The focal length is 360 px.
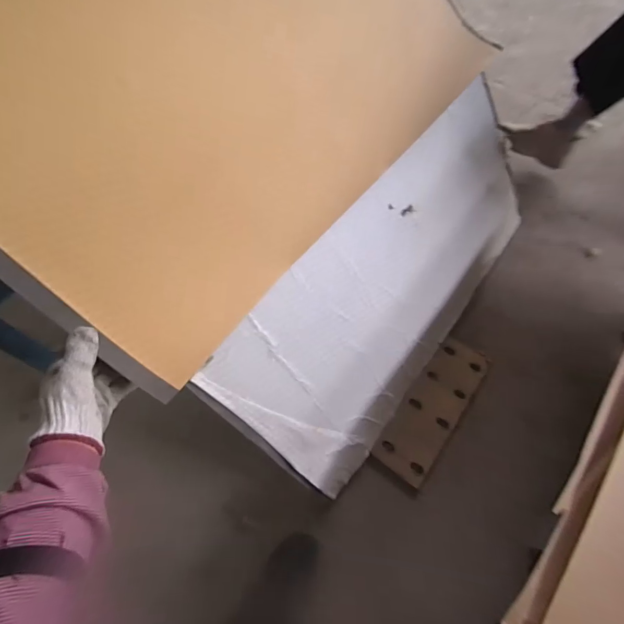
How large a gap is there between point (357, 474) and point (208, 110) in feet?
2.600

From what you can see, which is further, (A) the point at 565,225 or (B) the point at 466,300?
(A) the point at 565,225

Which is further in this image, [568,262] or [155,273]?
[568,262]

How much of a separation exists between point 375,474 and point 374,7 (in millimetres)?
953

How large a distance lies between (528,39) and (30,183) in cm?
196.0

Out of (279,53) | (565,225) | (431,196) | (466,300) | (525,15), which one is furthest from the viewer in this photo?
(525,15)

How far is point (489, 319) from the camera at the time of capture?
120.5cm

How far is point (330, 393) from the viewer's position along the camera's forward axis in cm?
75.0

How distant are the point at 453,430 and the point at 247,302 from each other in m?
0.588

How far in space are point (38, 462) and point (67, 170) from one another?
15.72 inches

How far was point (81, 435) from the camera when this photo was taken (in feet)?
1.243

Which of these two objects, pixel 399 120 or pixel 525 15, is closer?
pixel 399 120

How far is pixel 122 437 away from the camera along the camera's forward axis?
797 mm

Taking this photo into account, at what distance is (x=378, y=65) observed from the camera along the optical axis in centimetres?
69.8

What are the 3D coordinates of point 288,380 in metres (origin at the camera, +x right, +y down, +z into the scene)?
(-0.046, 0.131, 0.695)

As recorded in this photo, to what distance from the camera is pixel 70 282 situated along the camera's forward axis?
0.494 meters

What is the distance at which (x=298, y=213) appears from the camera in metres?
0.676

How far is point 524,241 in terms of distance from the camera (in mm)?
1187

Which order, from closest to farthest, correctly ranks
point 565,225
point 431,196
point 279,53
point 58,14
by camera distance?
point 58,14, point 279,53, point 431,196, point 565,225

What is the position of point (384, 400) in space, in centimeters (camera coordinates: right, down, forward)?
(17.2, 21.1, 85.8)

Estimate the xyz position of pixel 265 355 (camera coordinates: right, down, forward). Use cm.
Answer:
(-8.5, 8.0, 66.4)

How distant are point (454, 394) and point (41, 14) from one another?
102.1cm

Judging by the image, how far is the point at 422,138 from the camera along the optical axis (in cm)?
78.9
